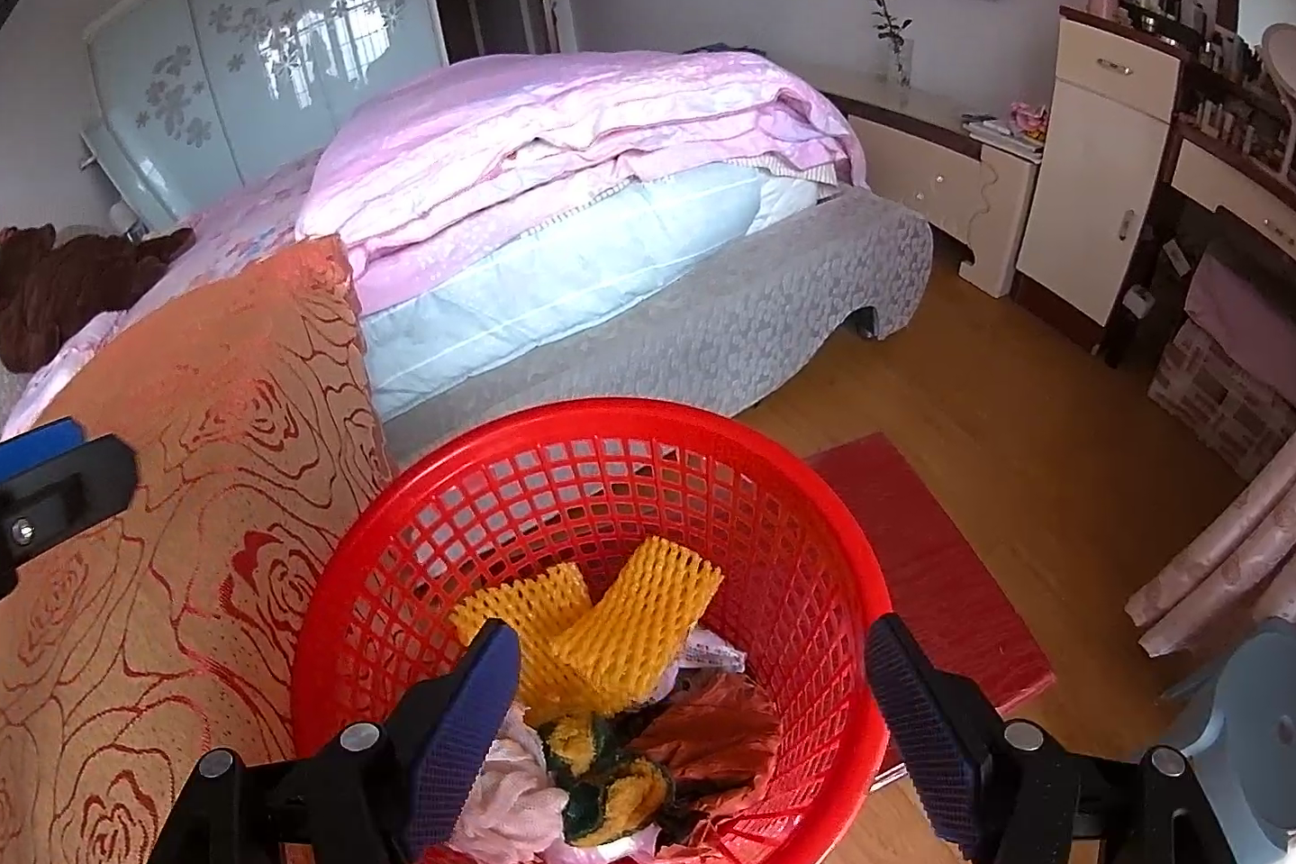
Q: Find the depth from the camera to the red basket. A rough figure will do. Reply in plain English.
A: The camera is 0.24 metres from the red basket.
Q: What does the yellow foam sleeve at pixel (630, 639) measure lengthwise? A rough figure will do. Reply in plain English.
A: I make the yellow foam sleeve at pixel (630, 639) about 0.08 metres.
